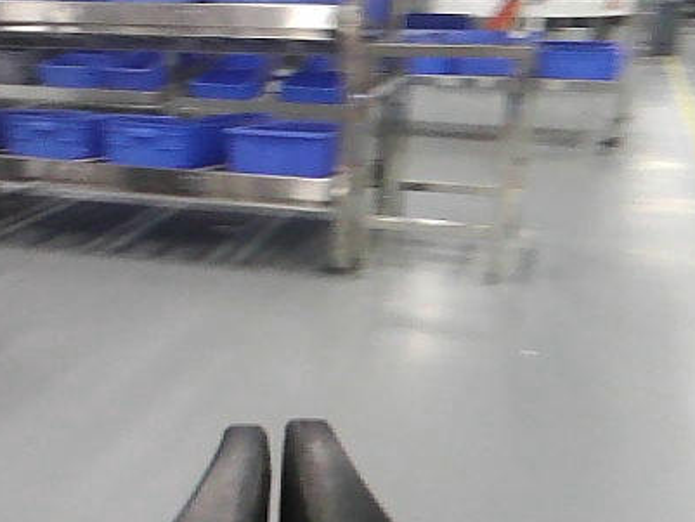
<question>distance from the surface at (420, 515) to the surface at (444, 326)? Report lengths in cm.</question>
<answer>93.1 cm</answer>
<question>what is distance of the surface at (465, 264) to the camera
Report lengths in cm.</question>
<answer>308.4 cm</answer>
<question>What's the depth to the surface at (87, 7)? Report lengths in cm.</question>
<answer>285.2 cm</answer>
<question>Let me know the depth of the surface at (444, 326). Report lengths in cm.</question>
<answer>255.2 cm</answer>
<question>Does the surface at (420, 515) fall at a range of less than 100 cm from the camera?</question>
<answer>no</answer>
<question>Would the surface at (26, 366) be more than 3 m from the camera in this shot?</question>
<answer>no</answer>
